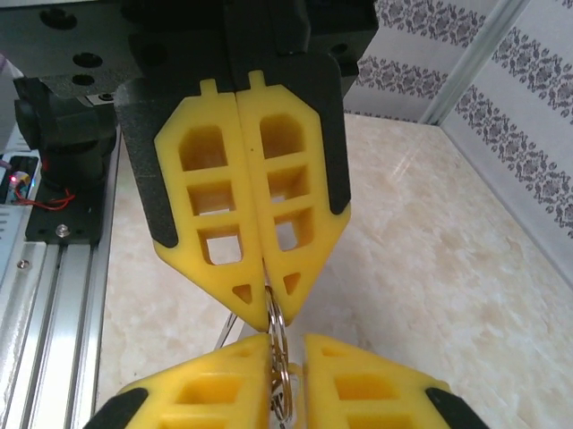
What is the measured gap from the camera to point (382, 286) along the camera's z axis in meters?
0.470

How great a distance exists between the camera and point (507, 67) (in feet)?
2.446

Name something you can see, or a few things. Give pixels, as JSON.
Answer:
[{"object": "keyring", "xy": [279, 357]}]

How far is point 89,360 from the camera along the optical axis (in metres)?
0.312

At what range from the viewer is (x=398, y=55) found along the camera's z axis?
768 mm

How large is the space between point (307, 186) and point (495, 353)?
1.583 ft

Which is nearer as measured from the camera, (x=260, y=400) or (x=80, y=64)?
(x=260, y=400)

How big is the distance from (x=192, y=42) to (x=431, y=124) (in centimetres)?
94.5

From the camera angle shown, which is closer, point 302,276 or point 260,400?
point 260,400

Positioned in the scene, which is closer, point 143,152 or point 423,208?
point 143,152

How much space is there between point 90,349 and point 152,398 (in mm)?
312

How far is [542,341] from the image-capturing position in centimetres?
48.8

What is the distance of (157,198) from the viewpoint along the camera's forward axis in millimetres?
84

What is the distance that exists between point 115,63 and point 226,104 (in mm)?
37

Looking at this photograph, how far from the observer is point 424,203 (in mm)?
627

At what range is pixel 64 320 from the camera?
1.078 feet

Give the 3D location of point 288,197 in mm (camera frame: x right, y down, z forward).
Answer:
(1, -6, 104)

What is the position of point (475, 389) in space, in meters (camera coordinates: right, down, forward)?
(0.221, 0.200, 0.408)
